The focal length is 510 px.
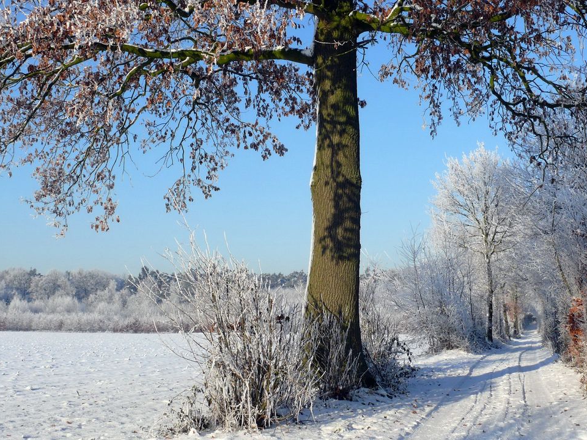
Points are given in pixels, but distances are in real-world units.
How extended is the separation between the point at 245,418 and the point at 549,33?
694 centimetres

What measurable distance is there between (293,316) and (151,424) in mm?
2089

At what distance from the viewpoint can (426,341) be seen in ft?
61.4

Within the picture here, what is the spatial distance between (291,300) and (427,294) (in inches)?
511

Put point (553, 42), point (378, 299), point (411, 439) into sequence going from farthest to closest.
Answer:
point (378, 299) > point (553, 42) > point (411, 439)

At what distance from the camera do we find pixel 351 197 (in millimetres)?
7328

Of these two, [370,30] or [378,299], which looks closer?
[370,30]

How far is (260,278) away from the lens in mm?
5781

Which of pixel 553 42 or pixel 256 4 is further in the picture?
pixel 553 42

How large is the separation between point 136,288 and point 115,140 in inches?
205

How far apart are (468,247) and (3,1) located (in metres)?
22.4

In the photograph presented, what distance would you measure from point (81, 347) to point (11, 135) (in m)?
13.0

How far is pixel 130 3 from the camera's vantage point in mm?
6370

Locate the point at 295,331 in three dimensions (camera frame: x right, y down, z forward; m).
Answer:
(0.02, 1.30, 5.96)

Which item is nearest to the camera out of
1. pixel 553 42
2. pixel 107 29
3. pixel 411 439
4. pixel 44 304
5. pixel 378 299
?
pixel 411 439

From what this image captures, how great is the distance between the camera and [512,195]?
2035cm

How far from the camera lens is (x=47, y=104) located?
32.1 ft

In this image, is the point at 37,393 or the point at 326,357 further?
the point at 37,393

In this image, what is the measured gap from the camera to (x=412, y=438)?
5.38m

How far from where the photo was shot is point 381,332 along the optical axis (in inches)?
329

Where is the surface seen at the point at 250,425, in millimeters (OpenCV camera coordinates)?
(-432, 2079, 5189)

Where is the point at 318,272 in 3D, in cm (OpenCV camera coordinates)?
(35, 75, 722)

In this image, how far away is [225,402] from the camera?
17.3ft
